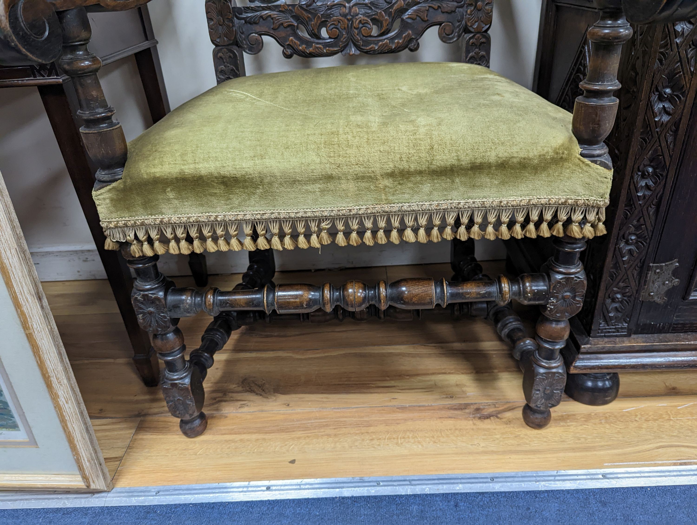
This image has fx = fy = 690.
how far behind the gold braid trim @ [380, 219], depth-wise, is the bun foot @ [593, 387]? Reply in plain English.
Depth difference is 0.237 m.

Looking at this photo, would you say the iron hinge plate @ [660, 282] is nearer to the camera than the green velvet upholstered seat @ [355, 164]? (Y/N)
N.

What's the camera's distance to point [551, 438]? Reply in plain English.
I'd say 1.077 m.

